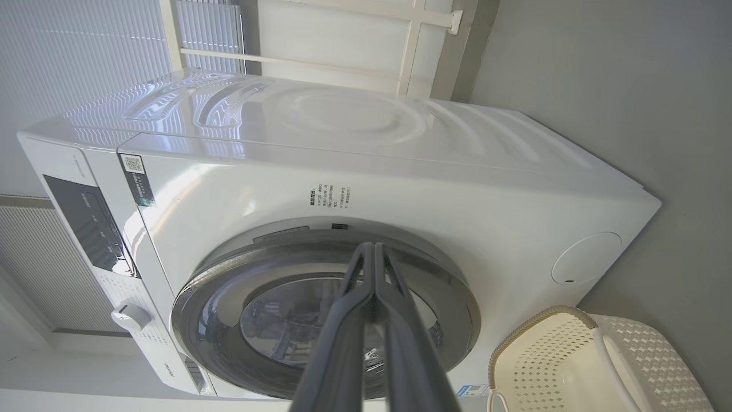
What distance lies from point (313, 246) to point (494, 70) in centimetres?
76.6

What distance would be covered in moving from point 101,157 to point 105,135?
0.03 meters

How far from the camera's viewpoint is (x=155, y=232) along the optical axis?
0.31 meters

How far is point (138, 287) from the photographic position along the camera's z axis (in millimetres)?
360

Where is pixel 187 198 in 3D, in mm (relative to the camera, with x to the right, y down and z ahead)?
(-184, -8, 282)

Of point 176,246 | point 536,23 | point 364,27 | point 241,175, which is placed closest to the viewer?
point 241,175

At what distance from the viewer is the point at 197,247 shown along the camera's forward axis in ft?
1.03

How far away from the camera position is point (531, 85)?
1.992 feet

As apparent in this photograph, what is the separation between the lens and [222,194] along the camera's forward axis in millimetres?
279

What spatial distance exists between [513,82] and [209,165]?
710 mm

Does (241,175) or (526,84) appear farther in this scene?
(526,84)

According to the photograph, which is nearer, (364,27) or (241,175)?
(241,175)

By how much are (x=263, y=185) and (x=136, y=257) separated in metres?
0.20

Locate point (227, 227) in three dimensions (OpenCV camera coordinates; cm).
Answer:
(-14.9, 2.4, 29.6)

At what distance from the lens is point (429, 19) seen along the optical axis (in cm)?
87.4

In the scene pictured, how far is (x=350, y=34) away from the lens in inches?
34.87

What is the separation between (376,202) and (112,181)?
0.28 meters

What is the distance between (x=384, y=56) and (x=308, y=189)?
81.5 cm

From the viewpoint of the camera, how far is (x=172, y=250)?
1.045 feet

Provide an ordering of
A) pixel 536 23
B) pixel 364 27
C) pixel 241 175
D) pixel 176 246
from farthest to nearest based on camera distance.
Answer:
1. pixel 364 27
2. pixel 536 23
3. pixel 176 246
4. pixel 241 175

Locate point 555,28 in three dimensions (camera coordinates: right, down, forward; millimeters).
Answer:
(392, -365, 549)

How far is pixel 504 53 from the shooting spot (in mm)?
724

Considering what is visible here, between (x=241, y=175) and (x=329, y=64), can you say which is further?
(x=329, y=64)
